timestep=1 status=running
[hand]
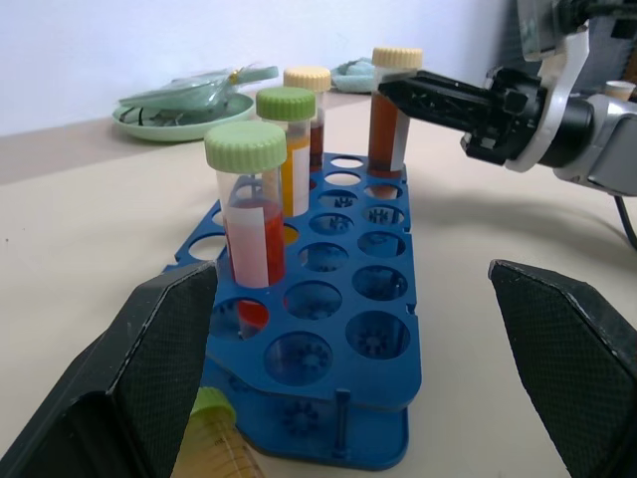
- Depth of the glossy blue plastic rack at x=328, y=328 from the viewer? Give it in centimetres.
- 16.9 cm.
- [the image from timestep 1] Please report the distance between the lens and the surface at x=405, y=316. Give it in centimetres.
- 17.4 cm.
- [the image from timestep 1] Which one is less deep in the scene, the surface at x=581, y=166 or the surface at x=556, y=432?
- The surface at x=556, y=432.
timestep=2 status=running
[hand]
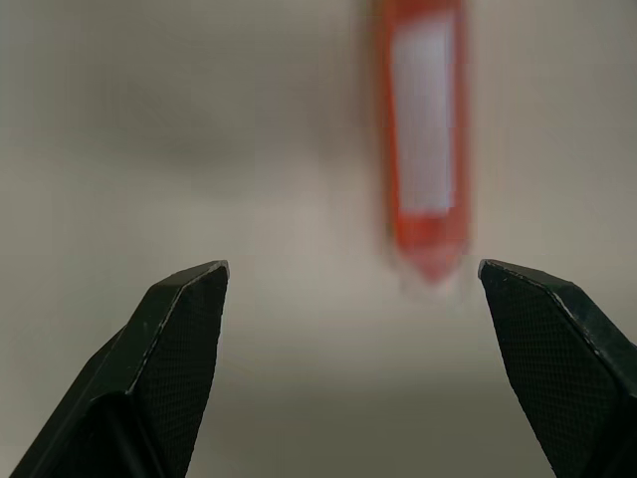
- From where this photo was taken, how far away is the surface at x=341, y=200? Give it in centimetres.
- 14.1 cm.
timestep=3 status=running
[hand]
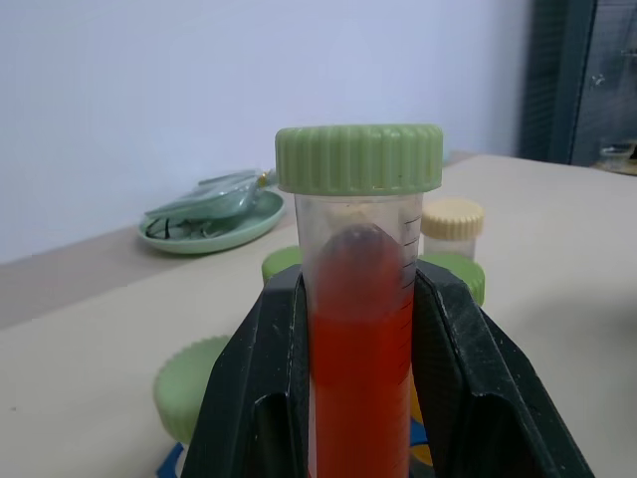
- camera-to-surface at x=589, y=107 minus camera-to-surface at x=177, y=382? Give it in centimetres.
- 101.4 cm.
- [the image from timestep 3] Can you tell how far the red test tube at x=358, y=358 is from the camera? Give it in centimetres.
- 8.4 cm.
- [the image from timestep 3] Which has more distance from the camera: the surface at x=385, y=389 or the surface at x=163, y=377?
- The surface at x=163, y=377.
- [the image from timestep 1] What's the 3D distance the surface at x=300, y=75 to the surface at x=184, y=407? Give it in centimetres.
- 23.2 cm.
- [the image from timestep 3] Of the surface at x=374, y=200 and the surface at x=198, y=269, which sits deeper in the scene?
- The surface at x=198, y=269.
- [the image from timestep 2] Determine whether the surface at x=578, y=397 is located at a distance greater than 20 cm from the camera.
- No.
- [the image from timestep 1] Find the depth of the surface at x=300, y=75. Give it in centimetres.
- 25.9 cm.
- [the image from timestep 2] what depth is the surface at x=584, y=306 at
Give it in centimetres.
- 6.8 cm.
